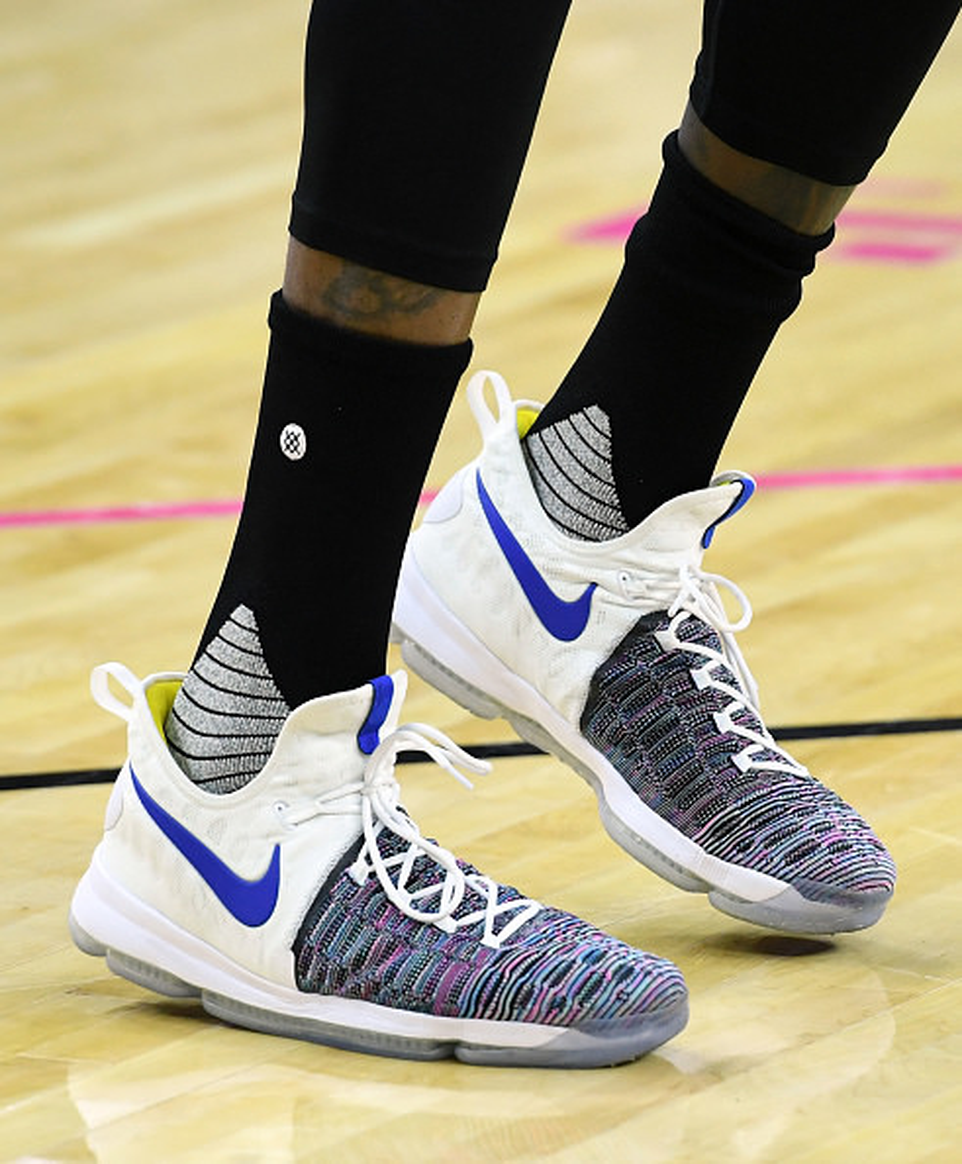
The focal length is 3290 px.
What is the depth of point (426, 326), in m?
1.563
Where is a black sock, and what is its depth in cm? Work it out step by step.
Pixel: (312, 537)
Opposite edges: (222, 788), (383, 341)
Apparent size = sqrt((383 - 222)**2 + (788 - 341)**2) = 475 px
Real size ~ 23.1 cm
Depth = focal length * real size / apparent size = 3290 * 23.1 / 475 = 160.0 cm
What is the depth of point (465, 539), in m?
1.842
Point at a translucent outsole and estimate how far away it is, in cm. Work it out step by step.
Pixel: (406, 1047)
Opposite edges: (71, 935), (665, 1041)
Apparent size = sqrt((665 - 71)**2 + (1041 - 935)**2) = 603 px
Real size ~ 28.8 cm
Depth = focal length * real size / apparent size = 3290 * 28.8 / 603 = 157.1 cm
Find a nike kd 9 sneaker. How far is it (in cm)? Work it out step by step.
Pixel: (347, 906)
Opposite edges: (112, 806), (671, 1035)
Apparent size = sqrt((671 - 112)**2 + (1035 - 806)**2) = 604 px
Real size ~ 29.7 cm
Depth = focal length * real size / apparent size = 3290 * 29.7 / 604 = 161.8 cm
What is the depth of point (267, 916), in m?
1.618
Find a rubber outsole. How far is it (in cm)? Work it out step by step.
Pixel: (351, 1014)
Opposite edges: (75, 943), (651, 1049)
Apparent size = sqrt((651 - 75)**2 + (1049 - 943)**2) = 586 px
Real size ~ 28.9 cm
Depth = focal length * real size / apparent size = 3290 * 28.9 / 586 = 162.3 cm
